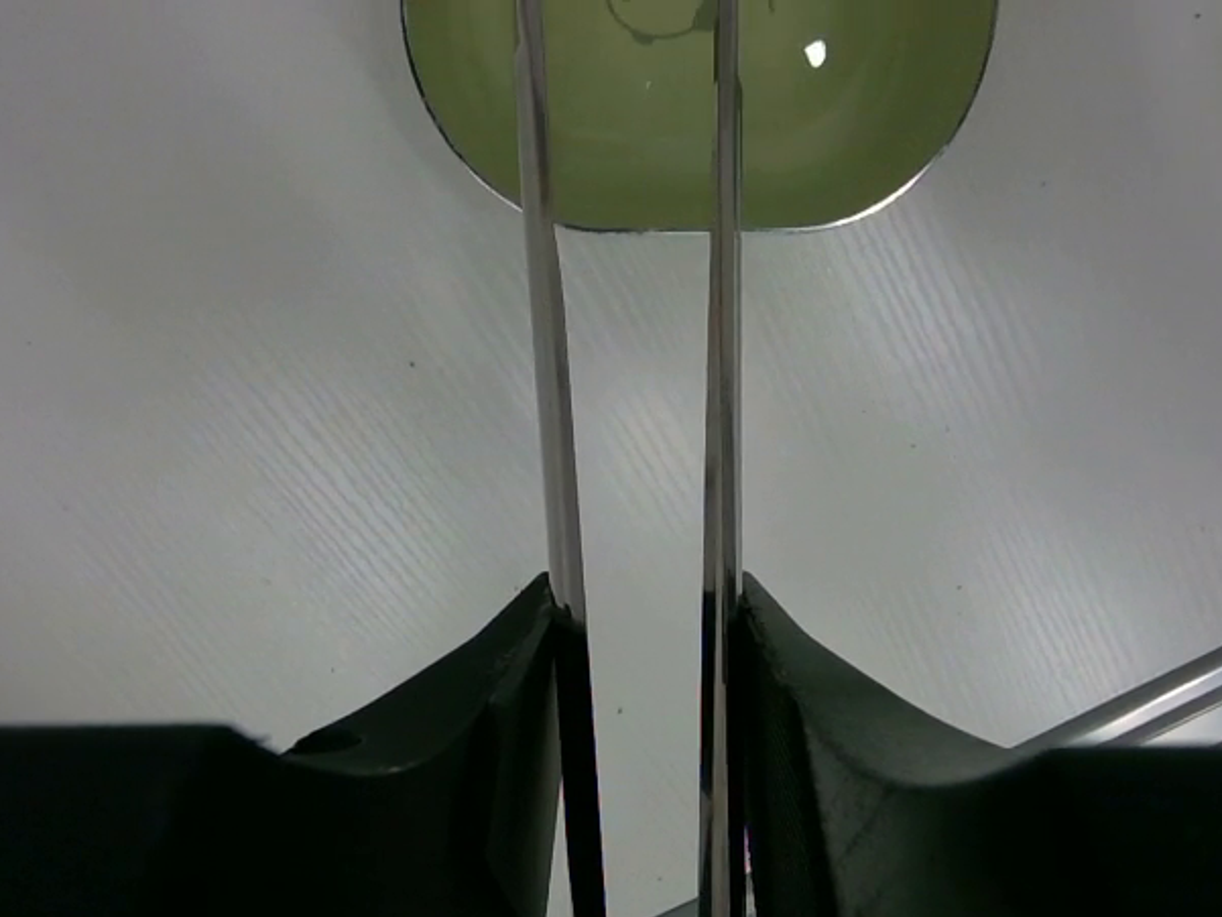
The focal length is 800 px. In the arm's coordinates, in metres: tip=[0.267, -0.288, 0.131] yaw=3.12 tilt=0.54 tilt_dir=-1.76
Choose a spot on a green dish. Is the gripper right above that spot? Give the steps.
Green dish: pixel (859, 86)
Going straight down, the gripper lands at: (613, 426)
Gap right in the image ~ 0.069 m
Gap up in the image ~ 0.099 m
Image right, in the arm's axes = (cos(yaw), sin(yaw)) = (cos(3.12), sin(3.12)) = (-1.000, 0.022)
Image up, in the arm's axes = (-sin(yaw), cos(yaw)) = (-0.022, -1.000)
Move = gap right * image right + gap up * image up = 0.069 * (-1.000, 0.022) + 0.099 * (-0.022, -1.000) = (-0.071, -0.097) m
Target = tip + move = (0.267, -0.288) + (-0.071, -0.097) = (0.196, -0.385) m
Distance to move = sqrt((-0.071)**2 + (-0.097)**2) = 0.120 m
Lined up (within 0.02 m)? 0.120 >= 0.02, so no
